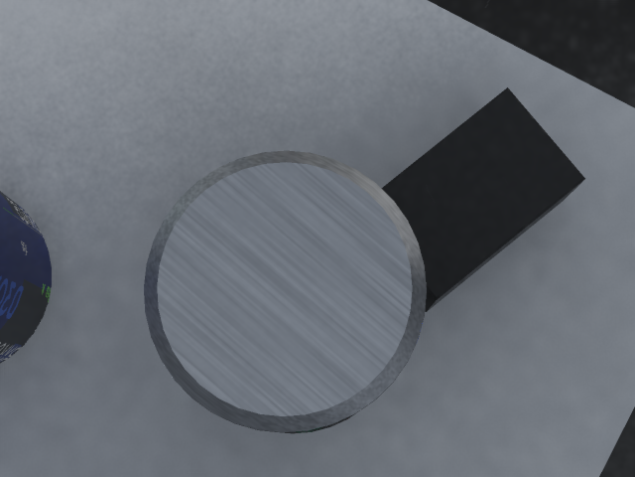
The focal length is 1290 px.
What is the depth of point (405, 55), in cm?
45.6
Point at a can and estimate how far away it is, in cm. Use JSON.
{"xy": [285, 291], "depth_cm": 33.3}
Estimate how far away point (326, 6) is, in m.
0.46
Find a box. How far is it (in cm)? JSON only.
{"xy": [480, 191], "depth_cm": 40.8}
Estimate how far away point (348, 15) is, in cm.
45.8
